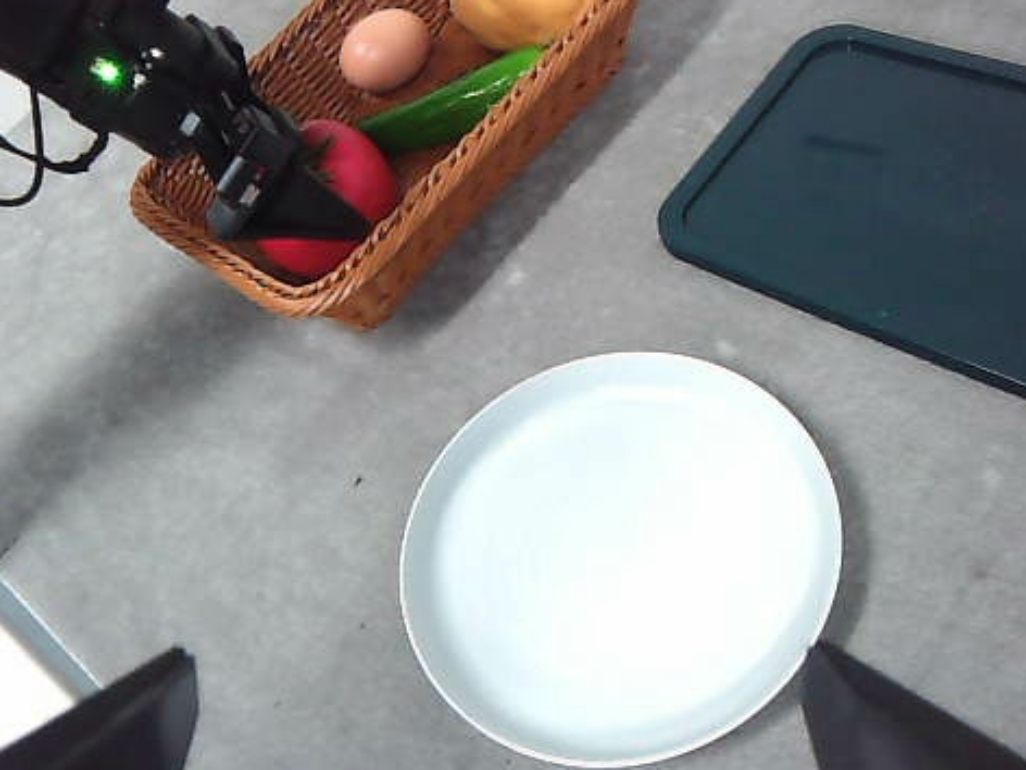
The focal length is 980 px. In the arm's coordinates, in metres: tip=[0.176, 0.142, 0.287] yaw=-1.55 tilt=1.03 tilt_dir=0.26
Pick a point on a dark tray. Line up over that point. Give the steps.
Dark tray: at (972, 209)
Going straight down, the gripper lands: below the image
Gap right in the image ≈ 0.131 m
Gap up in the image ≈ 0.294 m
Image right, in the arm's axes = (cos(yaw), sin(yaw)) = (cos(-1.55), sin(-1.55)) = (0.021, -1.000)
Image up, in the arm's axes = (-sin(yaw), cos(yaw)) = (1.000, 0.021)
Move = gap right * image right + gap up * image up = 0.131 * (0.021, -1.000) + 0.294 * (1.000, 0.021) = (0.297, -0.125) m
Target = tip + move = (0.176, 0.142) + (0.297, -0.125) = (0.473, 0.017) m
Distance to move = sqrt(0.297^2 + (-0.125)^2) = 0.322 m
Already lined up (within 0.02 m)? 0.322 >= 0.02, so no
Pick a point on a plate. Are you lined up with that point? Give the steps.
Plate: at (620, 553)
Going straight down, the gripper lands: below the image
Gap right in the image ≈ -0.041 m
Gap up in the image ≈ 0.155 m
Image right, in the arm's axes = (cos(yaw), sin(yaw)) = (cos(-1.55), sin(-1.55)) = (0.021, -1.000)
Image up, in the arm's axes = (-sin(yaw), cos(yaw)) = (1.000, 0.021)
Move = gap right * image right + gap up * image up = -0.041 * (0.021, -1.000) + 0.155 * (1.000, 0.021) = (0.154, 0.044) m
Target = tip + move = (0.176, 0.142) + (0.154, 0.044) = (0.330, 0.186) m
Distance to move = sqrt(0.154^2 + 0.044^2) = 0.160 m
Lined up (within 0.02 m)? 0.160 >= 0.02, so no
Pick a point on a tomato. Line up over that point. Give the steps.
Tomato: at (355, 166)
Going straight down, the gripper lands: below the image
Gap right in the image ≈ -0.142 m
Gap up in the image ≈ 0.345 m
Image right, in the arm's axes = (cos(yaw), sin(yaw)) = (cos(-1.55), sin(-1.55)) = (0.021, -1.000)
Image up, in the arm's axes = (-sin(yaw), cos(yaw)) = (1.000, 0.021)
Move = gap right * image right + gap up * image up = -0.142 * (0.021, -1.000) + 0.345 * (1.000, 0.021) = (0.342, 0.149) m
Target = tip + move = (0.176, 0.142) + (0.342, 0.149) = (0.518, 0.291) m
Distance to move = sqrt(0.342^2 + 0.149^2) = 0.373 m
Already lined up (within 0.02 m)? 0.373 >= 0.02, so no
